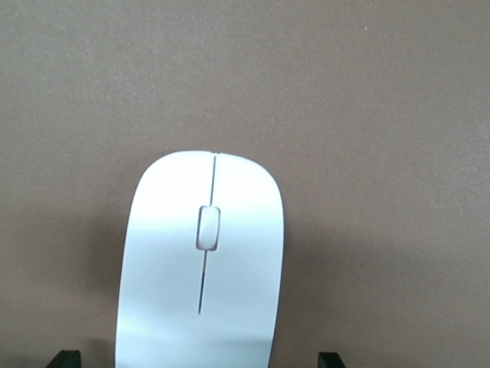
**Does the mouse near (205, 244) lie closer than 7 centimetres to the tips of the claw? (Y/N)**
Y.

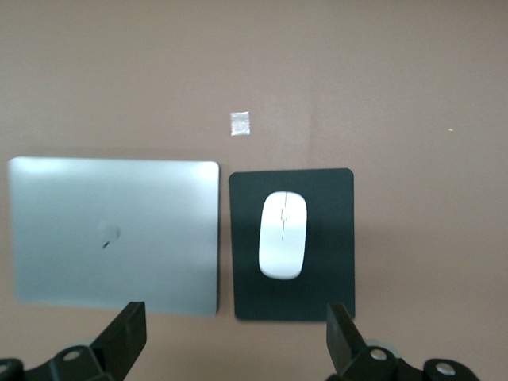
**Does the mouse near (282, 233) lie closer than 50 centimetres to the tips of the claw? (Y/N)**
Y.

